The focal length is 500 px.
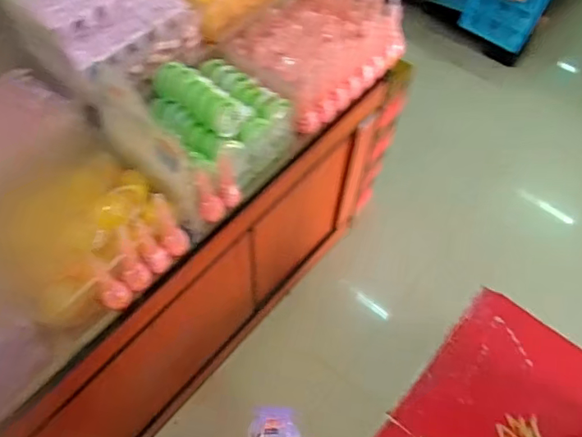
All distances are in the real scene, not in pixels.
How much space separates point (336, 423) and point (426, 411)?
0.260 metres

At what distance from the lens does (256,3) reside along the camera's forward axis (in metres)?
1.104

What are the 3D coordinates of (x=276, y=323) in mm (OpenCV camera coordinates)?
(-48, 331, 1600)

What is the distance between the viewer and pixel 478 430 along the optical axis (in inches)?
57.58

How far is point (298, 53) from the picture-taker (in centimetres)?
110.6

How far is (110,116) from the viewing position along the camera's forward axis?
859 millimetres

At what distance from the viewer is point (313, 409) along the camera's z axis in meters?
1.527

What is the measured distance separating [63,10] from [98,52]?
94mm

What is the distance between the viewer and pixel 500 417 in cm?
148.8

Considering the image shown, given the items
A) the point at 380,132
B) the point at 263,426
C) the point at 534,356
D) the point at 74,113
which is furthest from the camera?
the point at 534,356

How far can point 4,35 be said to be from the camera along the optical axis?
871mm

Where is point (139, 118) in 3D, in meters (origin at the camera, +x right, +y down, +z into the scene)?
(-0.255, -0.167, 0.834)

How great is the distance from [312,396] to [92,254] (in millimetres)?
982

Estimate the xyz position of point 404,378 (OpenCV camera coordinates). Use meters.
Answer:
(0.333, 0.472, 1.516)

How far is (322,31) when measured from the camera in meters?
1.146

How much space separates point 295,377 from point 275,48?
3.205 ft

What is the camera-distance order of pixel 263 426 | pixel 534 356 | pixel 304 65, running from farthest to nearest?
pixel 534 356
pixel 304 65
pixel 263 426

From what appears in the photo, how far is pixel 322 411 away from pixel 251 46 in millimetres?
1056

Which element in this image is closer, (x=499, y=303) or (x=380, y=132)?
(x=380, y=132)

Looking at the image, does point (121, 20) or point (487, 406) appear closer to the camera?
point (121, 20)

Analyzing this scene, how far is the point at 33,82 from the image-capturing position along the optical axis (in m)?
0.907

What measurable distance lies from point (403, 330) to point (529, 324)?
0.395 m

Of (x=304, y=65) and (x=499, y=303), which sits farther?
(x=499, y=303)
